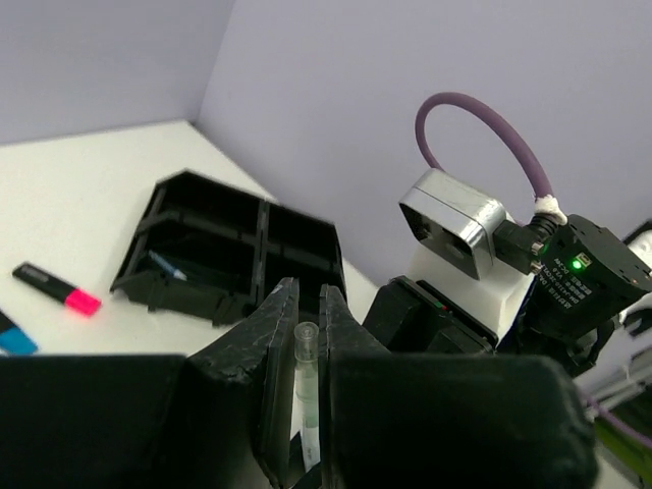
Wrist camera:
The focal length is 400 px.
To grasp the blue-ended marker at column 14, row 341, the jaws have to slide left.
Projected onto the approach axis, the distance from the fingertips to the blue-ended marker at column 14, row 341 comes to 0.107 m.
